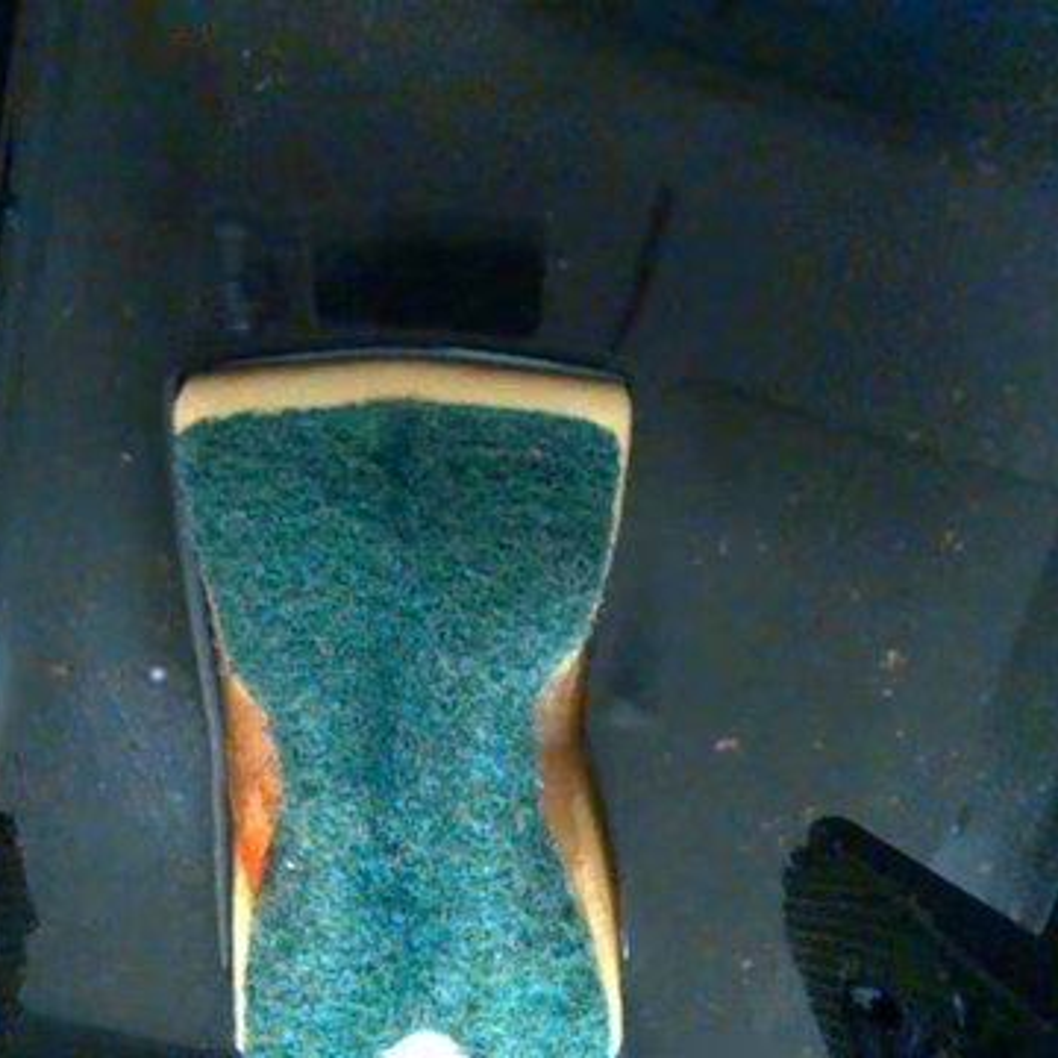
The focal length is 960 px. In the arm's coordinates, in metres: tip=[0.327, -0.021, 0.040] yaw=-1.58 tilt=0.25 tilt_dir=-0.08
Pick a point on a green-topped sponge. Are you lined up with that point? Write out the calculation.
Green-topped sponge: pixel (404, 706)
Spot straight below the gripper: (399, 782)
Offset right in the picture ≈ 0.000 m
Offset up in the picture ≈ 0.009 m
Picture right, in the arm's axes = (cos(yaw), sin(yaw)) = (cos(-1.58), sin(-1.58)) = (-0.009, -1.000)
Picture up, in the arm's axes = (-sin(yaw), cos(yaw)) = (1.000, -0.009)
Move = offset right · picture right + offset up · picture up = 0.000 · (-0.009, -1.000) + 0.009 · (1.000, -0.009) = (0.009, 0.000) m
New position = tip + move = (0.327, -0.021) + (0.009, 0.000) = (0.336, -0.021) m
Distance to move = √(0.009² + 0.000²) = 0.009 m
Lined up (within 0.02 m)? 0.009 < 0.02, so yes
